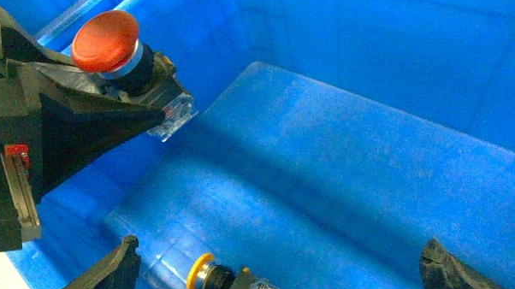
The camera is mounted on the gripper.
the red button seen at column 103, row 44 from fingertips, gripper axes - Left by 8.1 centimetres / up by 4.3 centimetres / forward by 9.9 centimetres.
